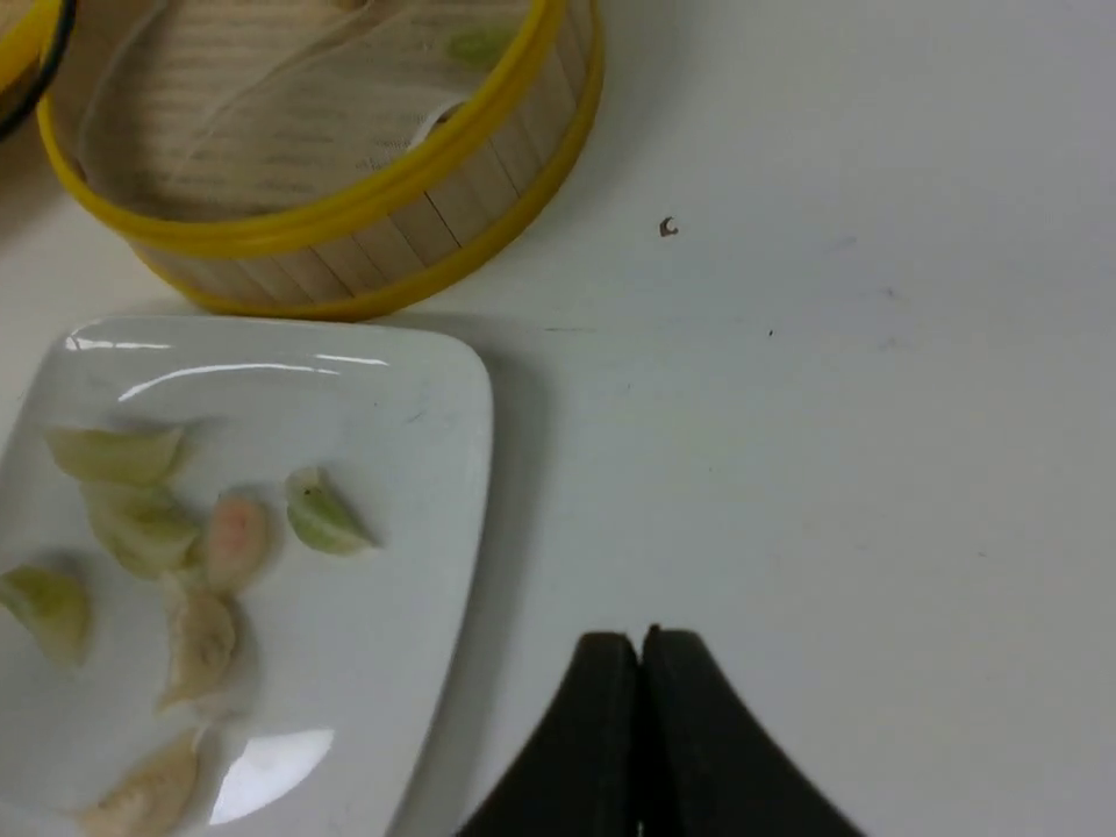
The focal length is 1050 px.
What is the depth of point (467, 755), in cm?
38.7
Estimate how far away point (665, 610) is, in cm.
39.1
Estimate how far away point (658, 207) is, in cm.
46.9
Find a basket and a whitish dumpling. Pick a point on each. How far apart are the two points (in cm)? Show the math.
Basket: at (281, 230), depth ~ 42.7 cm
Whitish dumpling: at (44, 596), depth ~ 44.3 cm
Difference across the image ~ 18.3 cm
Depth difference = 44.3 - 42.7 = 1.6 cm
Total distance = sqrt(difference across the image**2 + depth difference**2) = sqrt(18.3**2 + 1.6**2) = 18.4 cm
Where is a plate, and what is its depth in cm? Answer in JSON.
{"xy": [353, 399], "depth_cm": 45.9}
